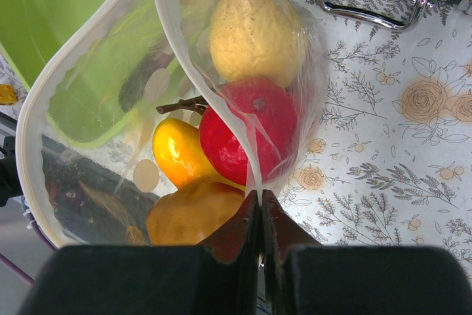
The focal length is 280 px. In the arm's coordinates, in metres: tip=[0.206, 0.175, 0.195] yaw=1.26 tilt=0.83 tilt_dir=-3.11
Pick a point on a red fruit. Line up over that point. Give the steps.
Red fruit: at (257, 98)
Where the gripper would land: (321, 159)
Gap right in the picture: about -0.013 m
Gap up in the picture: about 0.053 m
Picture right, in the arm's axes = (cos(yaw), sin(yaw)) = (cos(1.26), sin(1.26)) = (0.306, 0.952)
Picture up, in the arm's axes = (-sin(yaw), cos(yaw)) = (-0.952, 0.306)
Move = gap right * picture right + gap up * picture up = -0.013 * (0.306, 0.952) + 0.053 * (-0.952, 0.306) = (-0.054, 0.004) m
Target = tip + move = (0.206, 0.175) + (-0.054, 0.004) = (0.152, 0.179) m
Length of the move = sqrt((-0.054)^2 + 0.004^2) = 0.054 m
Lined up before moving (within 0.02 m)? 0.054 >= 0.02, so no
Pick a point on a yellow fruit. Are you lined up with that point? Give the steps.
Yellow fruit: at (257, 39)
Where the gripper would land: (321, 159)
Gap right in the picture: about -0.017 m
Gap up in the picture: about 0.093 m
Picture right, in the arm's axes = (cos(yaw), sin(yaw)) = (cos(1.26), sin(1.26)) = (0.306, 0.952)
Picture up, in the arm's axes = (-sin(yaw), cos(yaw)) = (-0.952, 0.306)
Move = gap right * picture right + gap up * picture up = -0.017 * (0.306, 0.952) + 0.093 * (-0.952, 0.306) = (-0.094, 0.012) m
Target = tip + move = (0.206, 0.175) + (-0.094, 0.012) = (0.112, 0.187) m
Length of the move = sqrt((-0.094)^2 + 0.012^2) = 0.095 m
Lined up (within 0.02 m)? 0.095 >= 0.02, so no
